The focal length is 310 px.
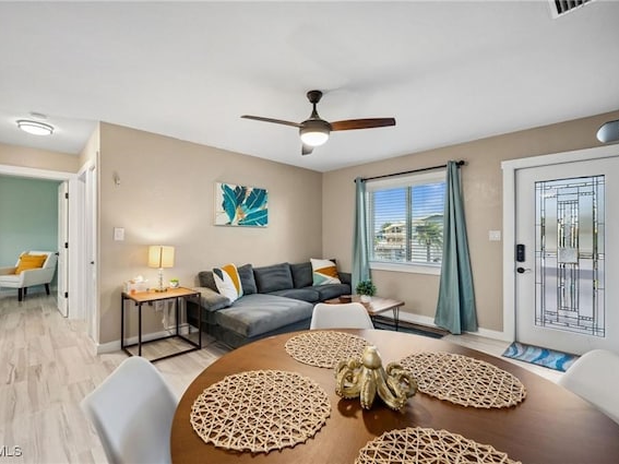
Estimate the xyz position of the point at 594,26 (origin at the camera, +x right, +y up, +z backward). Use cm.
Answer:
(165, 119, -187)

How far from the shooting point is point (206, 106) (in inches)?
109

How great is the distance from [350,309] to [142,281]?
237cm

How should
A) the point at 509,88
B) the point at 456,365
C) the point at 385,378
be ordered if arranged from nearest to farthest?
the point at 385,378 → the point at 456,365 → the point at 509,88

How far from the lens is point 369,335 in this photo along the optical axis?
1695 millimetres

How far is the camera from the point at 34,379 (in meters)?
2.51

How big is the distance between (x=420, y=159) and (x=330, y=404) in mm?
4017

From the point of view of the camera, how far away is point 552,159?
3.38 m

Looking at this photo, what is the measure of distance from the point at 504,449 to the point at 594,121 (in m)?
3.68

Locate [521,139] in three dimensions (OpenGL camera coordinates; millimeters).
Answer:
(2376, 1048, -3604)

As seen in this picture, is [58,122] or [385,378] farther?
[58,122]

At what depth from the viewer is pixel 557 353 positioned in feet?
11.1

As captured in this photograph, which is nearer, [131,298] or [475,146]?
[131,298]

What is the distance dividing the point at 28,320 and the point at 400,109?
18.1 feet

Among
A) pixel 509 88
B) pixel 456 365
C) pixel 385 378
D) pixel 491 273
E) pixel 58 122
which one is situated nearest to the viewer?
pixel 385 378

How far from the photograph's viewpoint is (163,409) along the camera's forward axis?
113cm

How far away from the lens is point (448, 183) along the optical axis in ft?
13.3

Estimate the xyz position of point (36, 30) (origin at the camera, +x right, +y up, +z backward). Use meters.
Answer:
(-1.59, 1.18, -1.72)

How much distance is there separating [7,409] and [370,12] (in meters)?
3.49

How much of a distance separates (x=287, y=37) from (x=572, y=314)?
12.5 feet

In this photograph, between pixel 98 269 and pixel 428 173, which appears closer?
pixel 98 269

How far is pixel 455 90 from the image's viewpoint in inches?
102

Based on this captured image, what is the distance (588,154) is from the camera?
3.20 meters
